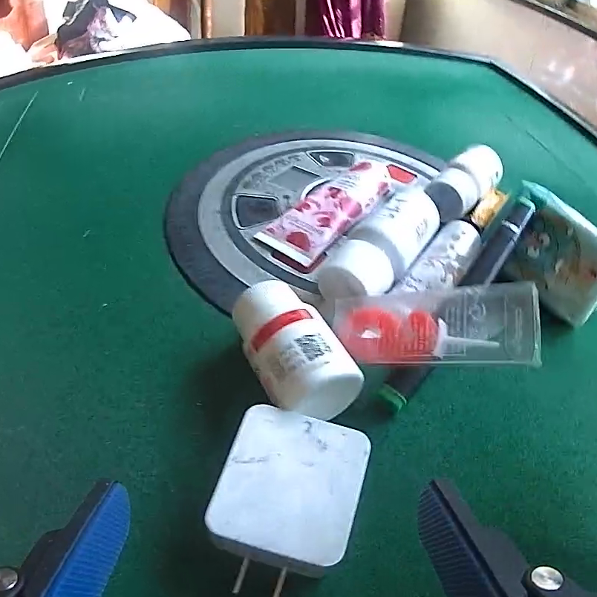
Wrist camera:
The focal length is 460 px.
### For my lab report, what is the width of the white bottle at column 307, row 373, in cm? A rough figure will do.
3cm.

### longest dimension the white bottle at column 307, row 373
Measure in cm. A rough figure will do.
6cm.

### Compute the depth of the white bottle at column 307, row 373 in camera coordinates. Measure in cm. A rough figure will do.
15cm.

